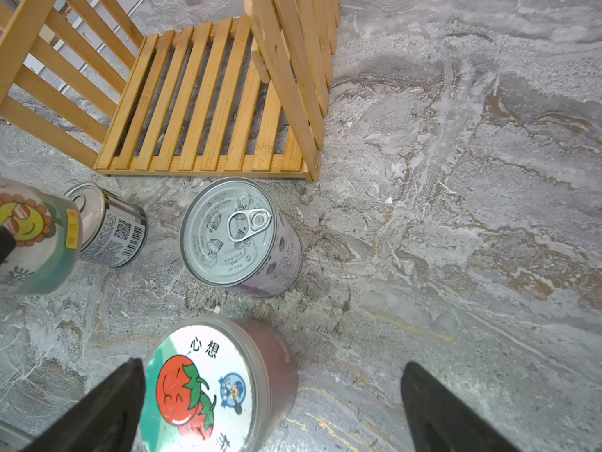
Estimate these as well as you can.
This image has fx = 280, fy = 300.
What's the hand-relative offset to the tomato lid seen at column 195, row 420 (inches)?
left: 1.7 in; down: 3.0 in; forward: 1.1 in

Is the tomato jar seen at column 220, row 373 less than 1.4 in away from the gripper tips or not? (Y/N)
N

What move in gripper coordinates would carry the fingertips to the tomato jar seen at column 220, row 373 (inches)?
left: 1.2 in; down: 2.3 in; forward: 1.7 in

